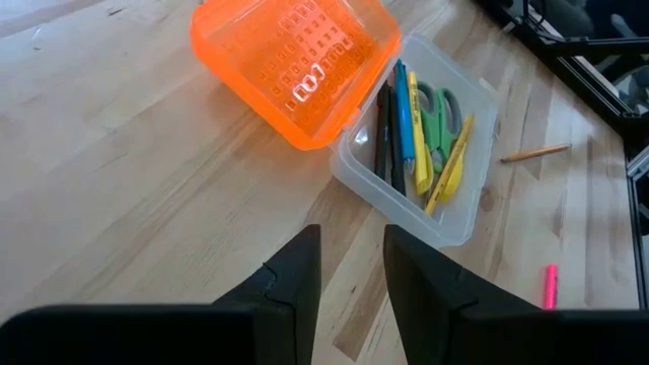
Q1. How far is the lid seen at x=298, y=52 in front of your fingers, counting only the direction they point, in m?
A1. 0.246 m

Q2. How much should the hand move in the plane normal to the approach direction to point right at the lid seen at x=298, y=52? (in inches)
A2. 1.5 in to the left, 2.7 in up

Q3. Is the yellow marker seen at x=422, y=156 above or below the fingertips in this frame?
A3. above

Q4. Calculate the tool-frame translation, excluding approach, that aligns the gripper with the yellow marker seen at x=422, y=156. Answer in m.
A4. 0.082 m to the right, 0.026 m down

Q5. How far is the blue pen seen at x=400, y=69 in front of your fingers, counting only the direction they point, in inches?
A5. 11.2 in

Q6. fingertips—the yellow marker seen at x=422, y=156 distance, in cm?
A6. 23.1 cm

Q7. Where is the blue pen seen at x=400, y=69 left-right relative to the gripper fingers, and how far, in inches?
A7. 2.7 in to the right

